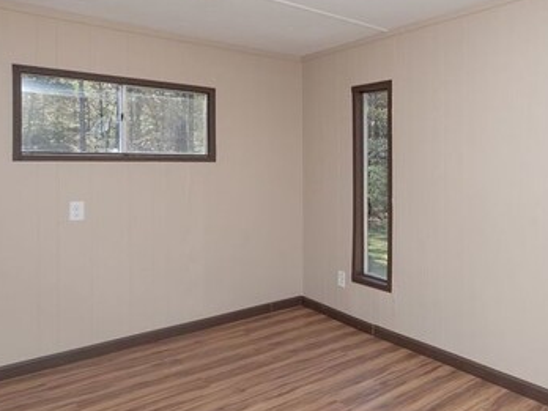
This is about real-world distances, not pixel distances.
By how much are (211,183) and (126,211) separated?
2.42ft

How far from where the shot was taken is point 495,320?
9.67ft

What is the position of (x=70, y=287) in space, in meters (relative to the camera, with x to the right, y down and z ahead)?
(-1.44, 0.58, 3.82)

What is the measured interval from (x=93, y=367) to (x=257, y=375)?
1.21 meters

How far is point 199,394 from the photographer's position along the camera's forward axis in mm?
3211

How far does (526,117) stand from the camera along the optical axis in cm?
262

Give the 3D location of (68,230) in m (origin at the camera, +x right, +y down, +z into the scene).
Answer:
(-1.45, 0.16, 3.79)

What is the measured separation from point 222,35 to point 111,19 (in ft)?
2.73

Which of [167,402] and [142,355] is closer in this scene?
[167,402]

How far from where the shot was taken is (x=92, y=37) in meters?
3.73

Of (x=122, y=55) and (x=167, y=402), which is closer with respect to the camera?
(x=167, y=402)

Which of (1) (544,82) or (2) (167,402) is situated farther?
(2) (167,402)

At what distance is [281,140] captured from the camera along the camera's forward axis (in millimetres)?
4690

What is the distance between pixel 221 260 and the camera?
4450 mm

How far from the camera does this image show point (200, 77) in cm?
420

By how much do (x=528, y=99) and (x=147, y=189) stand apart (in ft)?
9.83

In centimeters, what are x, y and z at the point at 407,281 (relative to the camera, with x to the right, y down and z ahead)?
(108, 61, 365)

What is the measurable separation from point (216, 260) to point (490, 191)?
8.29 ft

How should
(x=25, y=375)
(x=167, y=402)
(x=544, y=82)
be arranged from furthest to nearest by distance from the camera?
1. (x=25, y=375)
2. (x=167, y=402)
3. (x=544, y=82)

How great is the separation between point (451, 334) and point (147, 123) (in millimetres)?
2926

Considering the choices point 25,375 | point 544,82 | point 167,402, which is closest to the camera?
point 544,82

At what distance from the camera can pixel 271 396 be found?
3.11 meters

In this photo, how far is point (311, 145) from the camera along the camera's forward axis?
4.67 meters
